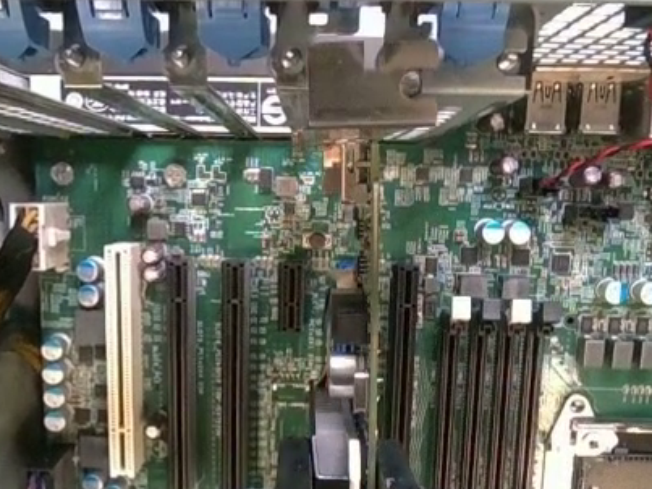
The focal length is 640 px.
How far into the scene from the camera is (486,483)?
0.239 meters

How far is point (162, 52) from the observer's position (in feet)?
0.391

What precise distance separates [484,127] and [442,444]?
116mm

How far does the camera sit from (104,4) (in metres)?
0.105

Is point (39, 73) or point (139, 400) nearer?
point (39, 73)

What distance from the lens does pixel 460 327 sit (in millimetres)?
226

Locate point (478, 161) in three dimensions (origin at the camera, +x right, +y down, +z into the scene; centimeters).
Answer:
(5.4, -3.0, 23.4)

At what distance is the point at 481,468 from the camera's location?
239 millimetres

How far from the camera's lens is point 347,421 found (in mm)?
147

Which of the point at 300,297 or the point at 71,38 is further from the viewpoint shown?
the point at 300,297

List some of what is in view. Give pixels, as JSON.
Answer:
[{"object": "gpu", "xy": [343, 355]}]

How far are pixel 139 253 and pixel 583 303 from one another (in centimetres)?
16.2

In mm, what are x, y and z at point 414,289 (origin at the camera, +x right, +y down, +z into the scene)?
(31, 16, 225)

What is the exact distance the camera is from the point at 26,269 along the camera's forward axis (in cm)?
17.8

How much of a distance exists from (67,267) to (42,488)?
7.9 centimetres

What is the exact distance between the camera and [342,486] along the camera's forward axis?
127 mm

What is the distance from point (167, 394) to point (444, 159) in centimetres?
13.5
